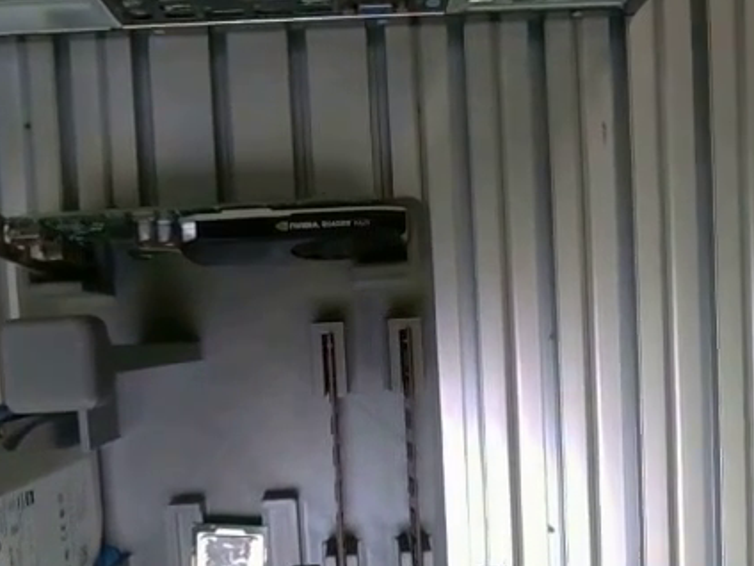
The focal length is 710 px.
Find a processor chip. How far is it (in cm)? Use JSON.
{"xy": [228, 563], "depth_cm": 34.3}
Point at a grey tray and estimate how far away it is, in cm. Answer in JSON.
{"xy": [264, 399], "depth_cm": 34.8}
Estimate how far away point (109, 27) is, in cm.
33.7
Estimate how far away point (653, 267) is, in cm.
34.6
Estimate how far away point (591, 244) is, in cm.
34.6
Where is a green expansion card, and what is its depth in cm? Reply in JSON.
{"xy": [228, 230], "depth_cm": 27.0}
